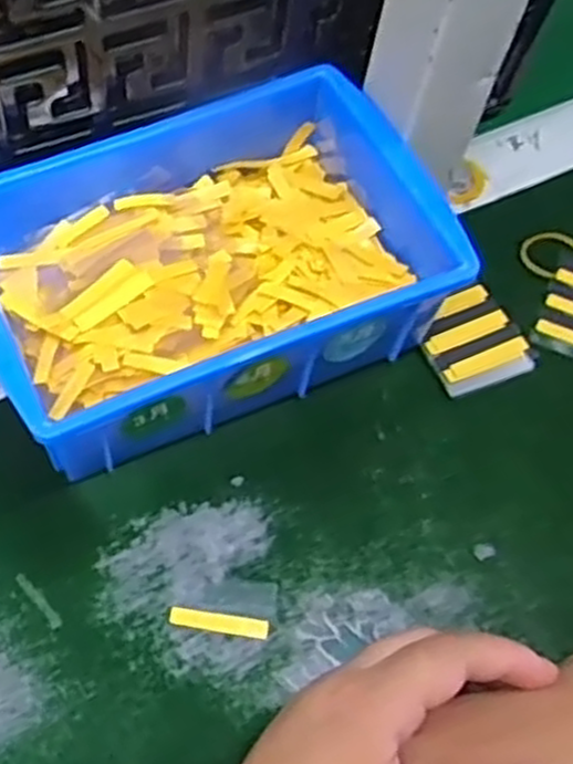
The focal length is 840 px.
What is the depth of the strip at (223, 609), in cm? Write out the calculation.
Edge pixels: (169, 608), (271, 622)
Actual span ≈ 4.2 cm
Span in pixels = √((271 − 169)² + (622 − 608)²) = 103 px
Distance from the camera = focal length × actual span / span in pixels = 840 × 4.2 / 103 = 34.3 cm
